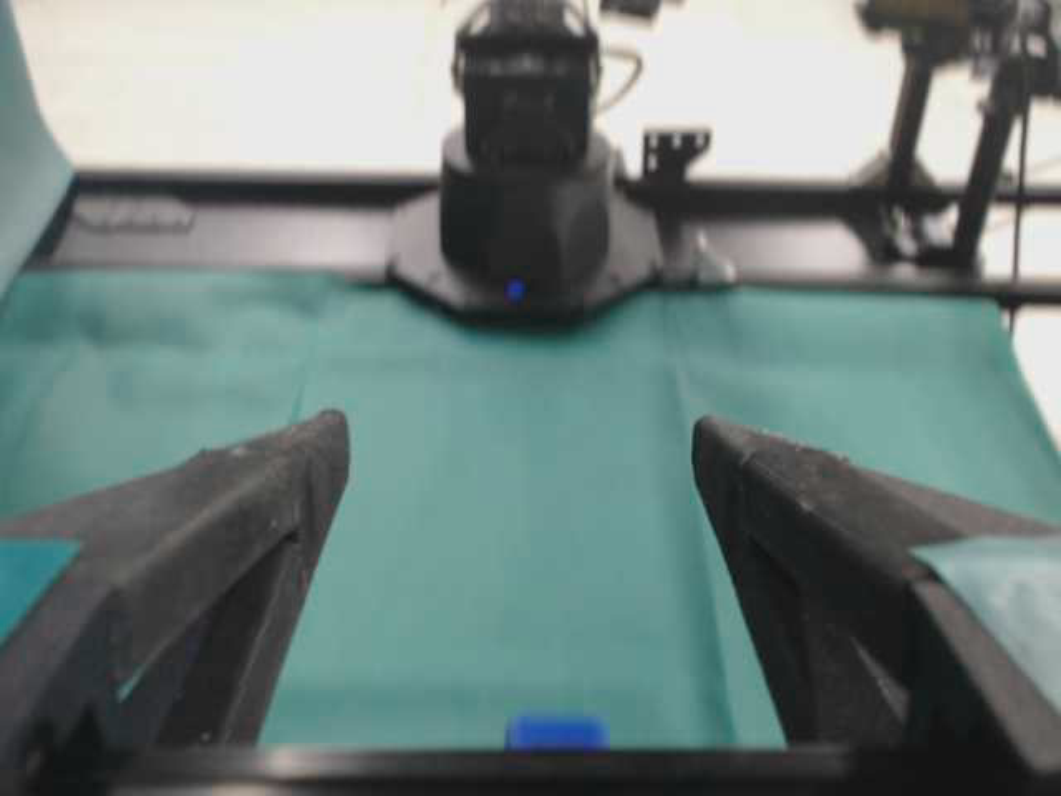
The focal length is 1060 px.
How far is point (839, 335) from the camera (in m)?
0.71
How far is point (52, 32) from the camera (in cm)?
323.0
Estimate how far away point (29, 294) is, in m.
0.74
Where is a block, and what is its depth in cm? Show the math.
Location: (556, 732)
Edges: (506, 732), (607, 732)
Apparent size = 607 - 506 = 101 px
Real size: about 3.9 cm
Depth = focal length * real size / apparent size = 1060 * 3.9 / 101 = 40.9 cm
